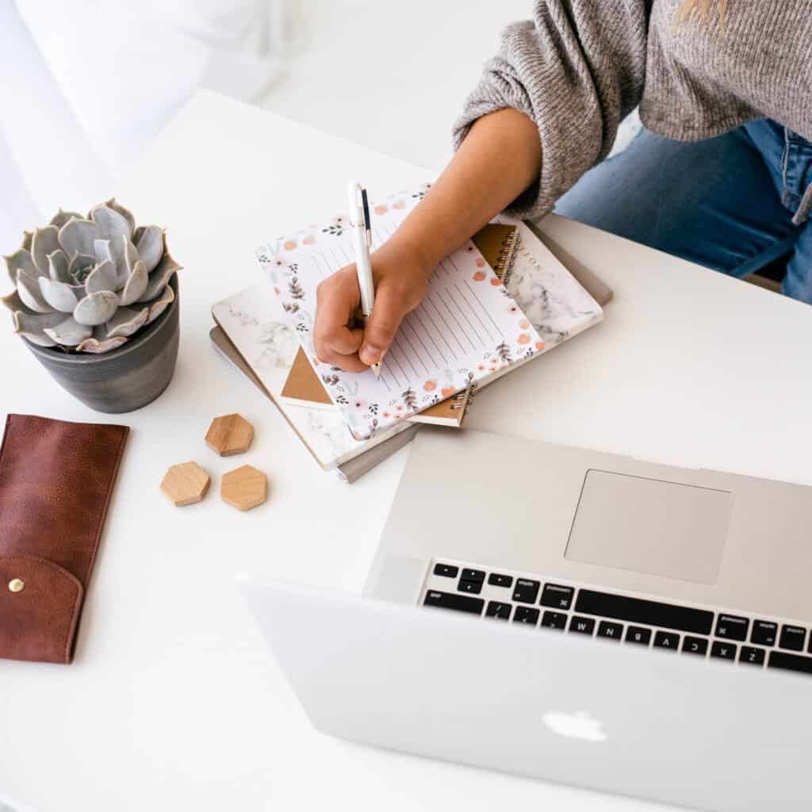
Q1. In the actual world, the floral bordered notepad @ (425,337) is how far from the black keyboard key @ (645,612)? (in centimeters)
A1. 25.6

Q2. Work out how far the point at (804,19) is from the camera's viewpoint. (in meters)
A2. 1.021

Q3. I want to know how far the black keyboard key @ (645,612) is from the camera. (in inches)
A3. 37.0

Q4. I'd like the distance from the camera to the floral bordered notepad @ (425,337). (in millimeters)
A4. 1050

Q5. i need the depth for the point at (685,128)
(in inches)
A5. 44.6

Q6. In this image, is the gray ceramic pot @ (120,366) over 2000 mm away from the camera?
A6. no

